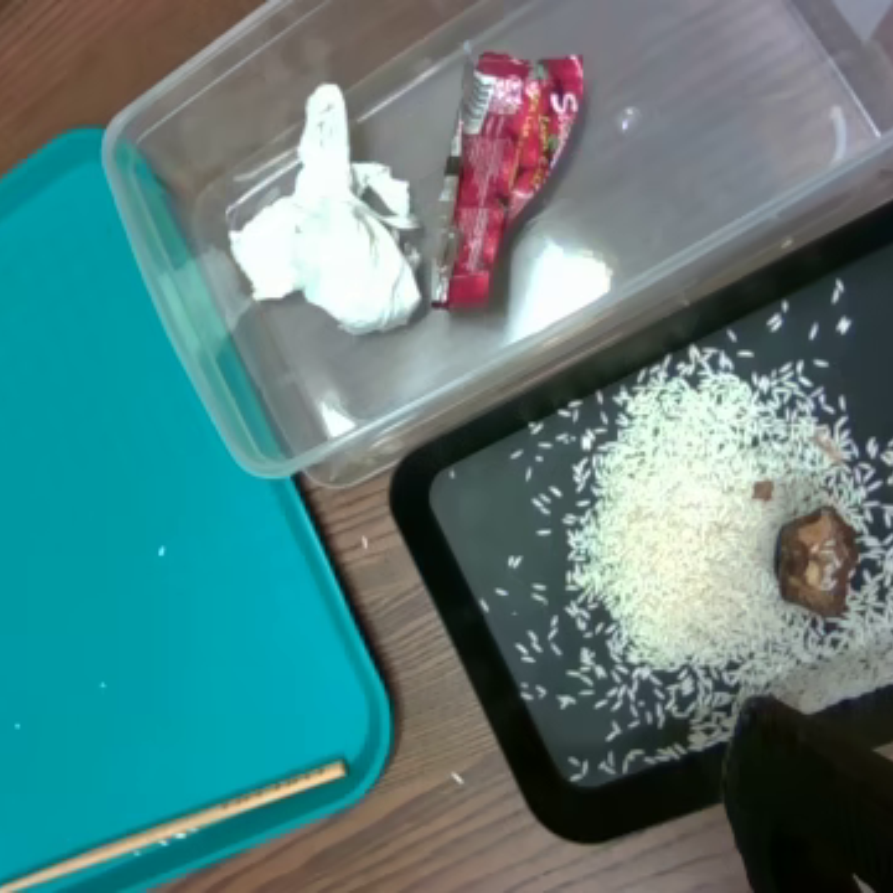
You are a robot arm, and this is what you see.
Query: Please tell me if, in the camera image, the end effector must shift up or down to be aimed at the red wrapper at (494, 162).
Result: up
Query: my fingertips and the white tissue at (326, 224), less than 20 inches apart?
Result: yes
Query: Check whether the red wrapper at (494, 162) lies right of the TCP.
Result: yes
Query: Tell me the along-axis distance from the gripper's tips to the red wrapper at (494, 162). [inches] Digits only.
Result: 12.8
